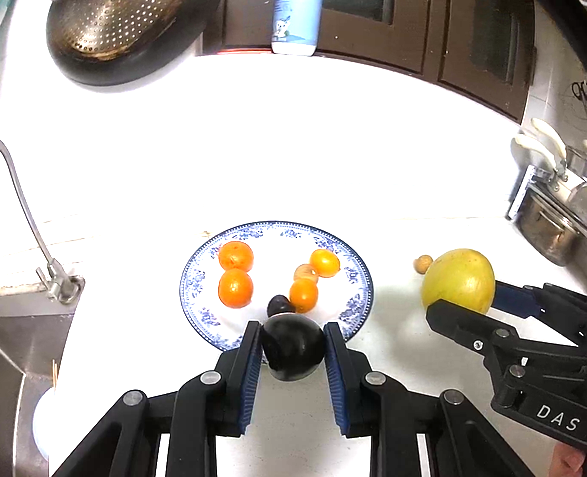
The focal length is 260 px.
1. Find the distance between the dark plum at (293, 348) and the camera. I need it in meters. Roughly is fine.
0.10m, roughly.
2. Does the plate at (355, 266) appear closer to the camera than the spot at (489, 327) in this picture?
no
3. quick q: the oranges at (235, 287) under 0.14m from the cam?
no
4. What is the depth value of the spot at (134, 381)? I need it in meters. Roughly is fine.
Approximately 0.18m.
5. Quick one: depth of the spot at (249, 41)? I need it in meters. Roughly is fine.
About 0.29m.
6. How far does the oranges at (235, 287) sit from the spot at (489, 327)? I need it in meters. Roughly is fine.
approx 0.21m
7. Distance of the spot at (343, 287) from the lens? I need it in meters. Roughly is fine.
Depth: 0.29m.
